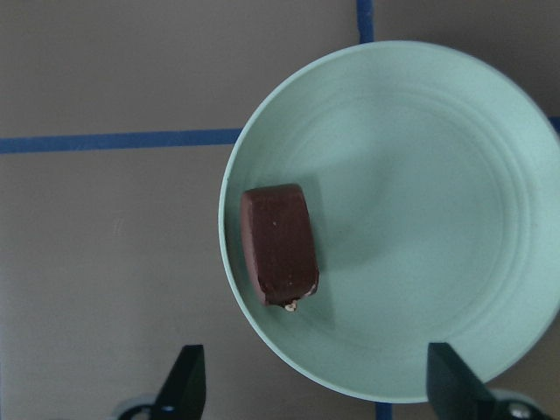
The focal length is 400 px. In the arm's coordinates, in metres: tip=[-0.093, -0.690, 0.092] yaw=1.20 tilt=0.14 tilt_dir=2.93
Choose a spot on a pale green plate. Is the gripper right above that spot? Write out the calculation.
Pale green plate: at (419, 218)
Going straight down, the gripper lands at: (306, 313)
Error right in the picture ~ 0.071 m
Error up in the picture ~ 0.055 m
Picture right, in the arm's axes = (cos(yaw), sin(yaw)) = (cos(1.20), sin(1.20)) = (0.362, 0.932)
Picture up, in the arm's axes = (-sin(yaw), cos(yaw)) = (-0.932, 0.362)
Move = error right * picture right + error up * picture up = 0.071 * (0.362, 0.932) + 0.055 * (-0.932, 0.362) = (-0.026, 0.086) m
Target = tip + move = (-0.093, -0.690) + (-0.026, 0.086) = (-0.119, -0.604) m
Length of the move = sqrt((-0.026)**2 + 0.086**2) = 0.090 m
Lined up (within 0.02 m)? 0.090 >= 0.02, so no
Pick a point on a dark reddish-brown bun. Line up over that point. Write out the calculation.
Dark reddish-brown bun: at (277, 246)
Going straight down, the gripper lands at: (306, 313)
Error right in the picture ~ -0.015 m
Error up in the picture ~ 0.041 m
Picture right, in the arm's axes = (cos(yaw), sin(yaw)) = (cos(1.20), sin(1.20)) = (0.362, 0.932)
Picture up, in the arm's axes = (-sin(yaw), cos(yaw)) = (-0.932, 0.362)
Move = error right * picture right + error up * picture up = -0.015 * (0.362, 0.932) + 0.041 * (-0.932, 0.362) = (-0.044, 0.001) m
Target = tip + move = (-0.093, -0.690) + (-0.044, 0.001) = (-0.137, -0.689) m
Length of the move = sqrt((-0.044)**2 + 0.001**2) = 0.044 m
Lined up before moving (within 0.02 m)? 0.044 >= 0.02, so no
